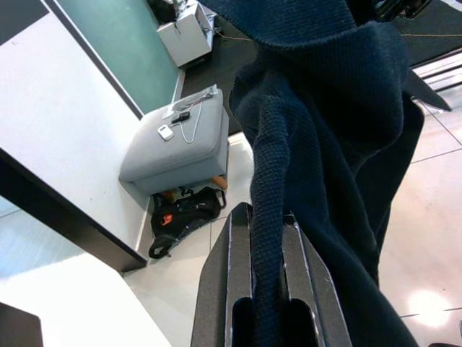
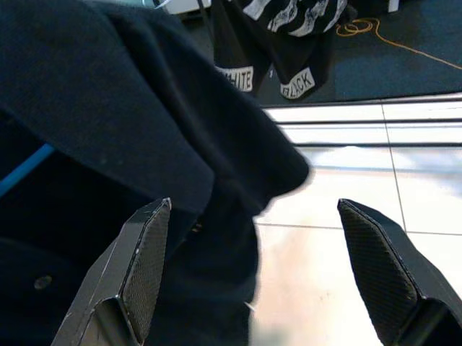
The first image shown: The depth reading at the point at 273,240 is 3 inches.
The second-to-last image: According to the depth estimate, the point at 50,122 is 42 inches from the camera.
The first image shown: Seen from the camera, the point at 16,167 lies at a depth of 36 inches.
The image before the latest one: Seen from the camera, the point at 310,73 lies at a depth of 4 inches.
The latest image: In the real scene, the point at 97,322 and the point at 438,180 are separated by 37 inches, point to point.
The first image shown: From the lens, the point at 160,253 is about 49 inches away.
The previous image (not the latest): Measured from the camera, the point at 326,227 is 4 inches away.
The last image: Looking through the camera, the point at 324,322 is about 25 inches away.
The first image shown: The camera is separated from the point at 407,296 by 33 inches.
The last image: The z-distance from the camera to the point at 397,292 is 3 inches.
